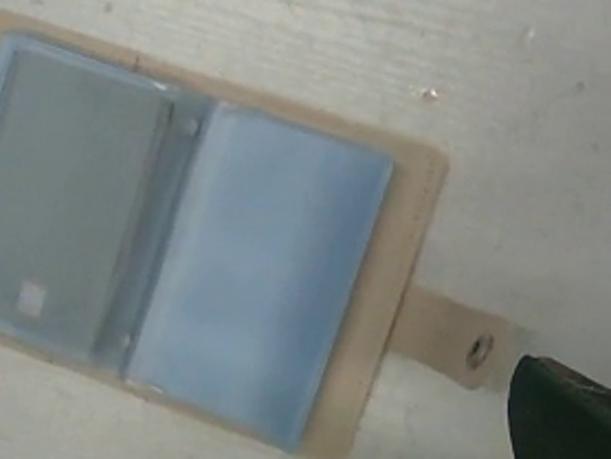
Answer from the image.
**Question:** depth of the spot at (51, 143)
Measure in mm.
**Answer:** 277 mm

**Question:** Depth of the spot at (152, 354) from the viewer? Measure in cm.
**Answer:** 27.9 cm

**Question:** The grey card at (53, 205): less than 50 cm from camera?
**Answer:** Yes

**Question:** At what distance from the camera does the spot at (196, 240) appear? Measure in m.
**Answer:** 0.275 m

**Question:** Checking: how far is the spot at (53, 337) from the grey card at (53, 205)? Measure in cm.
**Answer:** 4.4 cm

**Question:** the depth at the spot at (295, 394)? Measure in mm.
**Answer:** 274 mm

